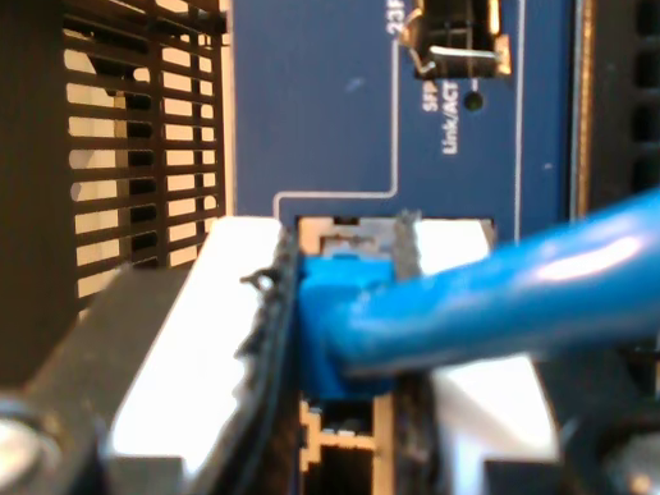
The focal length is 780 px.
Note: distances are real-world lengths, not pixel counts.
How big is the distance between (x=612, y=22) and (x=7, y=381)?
0.276 meters

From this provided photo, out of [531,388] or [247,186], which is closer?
[531,388]

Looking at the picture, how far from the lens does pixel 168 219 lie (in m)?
0.437

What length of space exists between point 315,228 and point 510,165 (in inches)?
1.04

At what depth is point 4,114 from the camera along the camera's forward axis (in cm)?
29.5

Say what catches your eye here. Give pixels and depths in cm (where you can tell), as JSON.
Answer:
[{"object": "translucent blue plug", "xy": [333, 322]}, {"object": "blue cable", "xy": [591, 279]}, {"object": "blue network switch", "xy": [322, 94], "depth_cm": 9.9}]

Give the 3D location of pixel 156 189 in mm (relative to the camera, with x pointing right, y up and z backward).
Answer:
(-91, 30, -418)

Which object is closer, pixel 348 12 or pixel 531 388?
pixel 531 388

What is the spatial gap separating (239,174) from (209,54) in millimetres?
416

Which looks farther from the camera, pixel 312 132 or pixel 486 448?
pixel 312 132

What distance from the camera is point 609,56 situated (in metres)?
0.081

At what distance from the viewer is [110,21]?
0.372 metres

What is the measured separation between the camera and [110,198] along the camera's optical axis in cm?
37.1

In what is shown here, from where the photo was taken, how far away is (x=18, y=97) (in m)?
0.303

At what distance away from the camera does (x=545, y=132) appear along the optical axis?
0.306 ft

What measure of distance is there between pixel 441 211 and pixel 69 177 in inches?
10.64

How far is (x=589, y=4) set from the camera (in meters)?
0.082

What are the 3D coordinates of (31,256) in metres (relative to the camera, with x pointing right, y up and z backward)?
(-0.116, -0.003, -0.312)
